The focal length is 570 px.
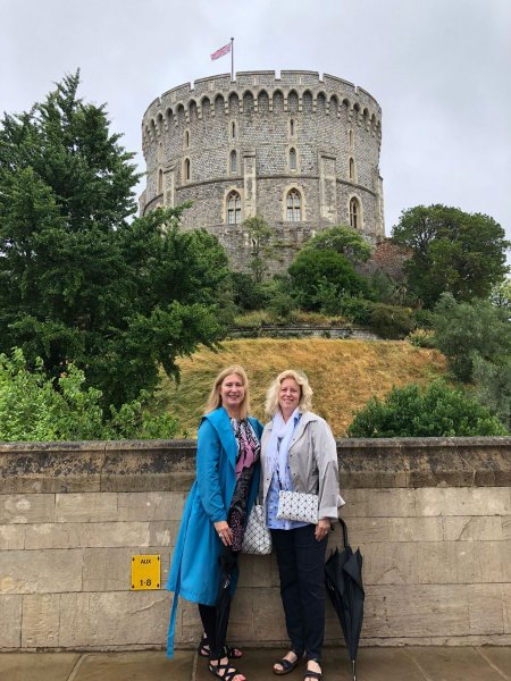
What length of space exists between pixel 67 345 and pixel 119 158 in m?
5.16

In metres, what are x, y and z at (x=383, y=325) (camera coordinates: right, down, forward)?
(7.21, -0.87, 32.06)

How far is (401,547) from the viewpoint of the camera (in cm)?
382

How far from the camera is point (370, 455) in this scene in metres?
3.91

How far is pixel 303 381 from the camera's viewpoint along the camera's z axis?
3.54 meters

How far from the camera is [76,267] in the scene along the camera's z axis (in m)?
12.0

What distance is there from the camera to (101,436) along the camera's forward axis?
685 cm

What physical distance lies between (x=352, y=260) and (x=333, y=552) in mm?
39211

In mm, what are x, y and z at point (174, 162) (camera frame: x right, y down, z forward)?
(-7315, -16012, 51156)

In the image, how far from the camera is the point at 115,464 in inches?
151

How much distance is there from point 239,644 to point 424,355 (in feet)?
82.2

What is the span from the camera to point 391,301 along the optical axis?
3800 centimetres

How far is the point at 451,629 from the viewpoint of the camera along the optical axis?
12.2 feet

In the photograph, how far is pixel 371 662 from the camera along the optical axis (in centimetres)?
346

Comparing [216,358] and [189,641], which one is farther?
[216,358]

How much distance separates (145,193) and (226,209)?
11711mm

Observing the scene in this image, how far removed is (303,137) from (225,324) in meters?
26.0

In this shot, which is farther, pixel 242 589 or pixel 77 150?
pixel 77 150

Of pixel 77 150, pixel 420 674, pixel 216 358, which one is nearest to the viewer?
pixel 420 674

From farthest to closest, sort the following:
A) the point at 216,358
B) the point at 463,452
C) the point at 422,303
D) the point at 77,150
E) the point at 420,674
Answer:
the point at 422,303 → the point at 216,358 → the point at 77,150 → the point at 463,452 → the point at 420,674

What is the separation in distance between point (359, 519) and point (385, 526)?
18 cm

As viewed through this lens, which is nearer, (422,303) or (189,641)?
(189,641)

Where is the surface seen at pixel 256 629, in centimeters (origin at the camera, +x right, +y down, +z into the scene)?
(0, 189, 371)
